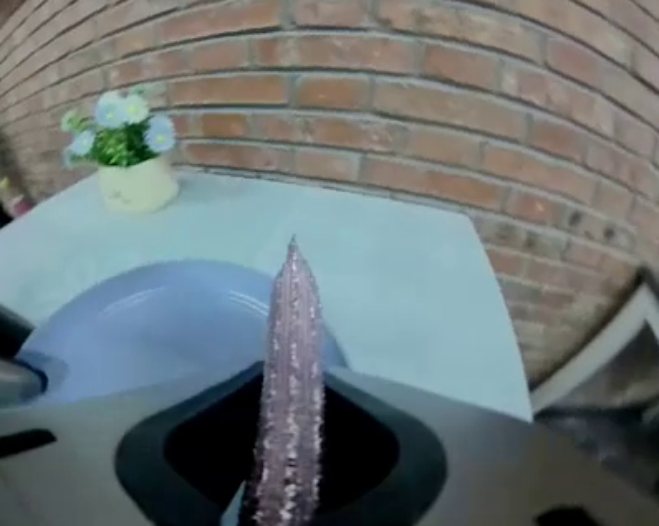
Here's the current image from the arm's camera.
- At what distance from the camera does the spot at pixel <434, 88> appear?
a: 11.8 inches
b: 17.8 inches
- a: 11.8 inches
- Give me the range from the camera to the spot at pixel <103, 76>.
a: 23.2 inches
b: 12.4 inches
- b: 12.4 inches
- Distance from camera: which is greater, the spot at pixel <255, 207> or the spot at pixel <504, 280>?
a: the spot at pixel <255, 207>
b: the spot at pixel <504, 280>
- b: the spot at pixel <504, 280>
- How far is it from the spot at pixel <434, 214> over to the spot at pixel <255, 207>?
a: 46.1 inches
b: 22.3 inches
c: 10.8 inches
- c: 10.8 inches
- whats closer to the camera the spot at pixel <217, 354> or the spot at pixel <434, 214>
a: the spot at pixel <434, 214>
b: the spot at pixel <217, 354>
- b: the spot at pixel <217, 354>
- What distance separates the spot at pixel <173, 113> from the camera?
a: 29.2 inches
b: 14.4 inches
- b: 14.4 inches
